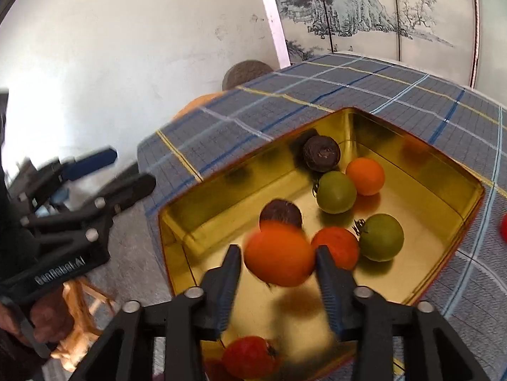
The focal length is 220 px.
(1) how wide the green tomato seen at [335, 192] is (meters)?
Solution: I'd estimate 0.034 m.
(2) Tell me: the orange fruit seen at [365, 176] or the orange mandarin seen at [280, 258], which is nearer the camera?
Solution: The orange mandarin is nearer.
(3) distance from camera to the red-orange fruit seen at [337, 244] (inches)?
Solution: The camera is 5.6 in from the red-orange fruit seen at [337, 244].
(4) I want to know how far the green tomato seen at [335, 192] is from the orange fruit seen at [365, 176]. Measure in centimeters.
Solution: It comes to 3.4 cm.
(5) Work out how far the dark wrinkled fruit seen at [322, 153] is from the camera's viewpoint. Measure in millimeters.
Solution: I'd say 218 mm.
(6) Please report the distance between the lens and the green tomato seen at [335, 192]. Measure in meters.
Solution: Maybe 0.174 m.
